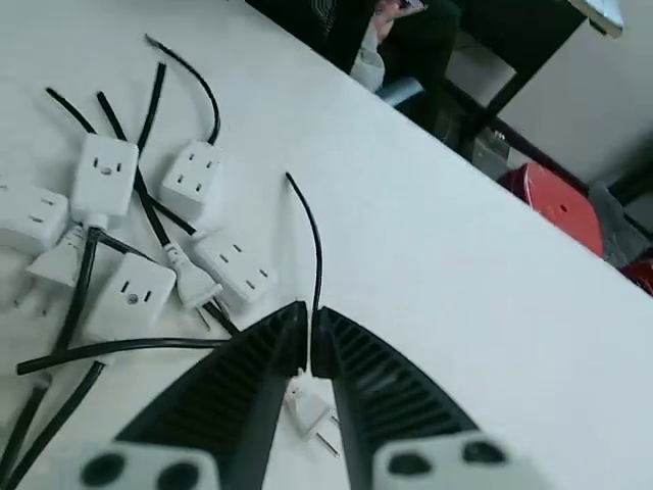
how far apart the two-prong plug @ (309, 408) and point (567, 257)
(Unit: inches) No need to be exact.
12
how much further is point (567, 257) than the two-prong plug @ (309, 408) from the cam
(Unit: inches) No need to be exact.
7
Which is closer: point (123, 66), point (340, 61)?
point (123, 66)
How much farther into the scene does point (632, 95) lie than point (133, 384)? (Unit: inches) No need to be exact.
56
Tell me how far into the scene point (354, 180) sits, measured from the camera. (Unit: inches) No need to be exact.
15
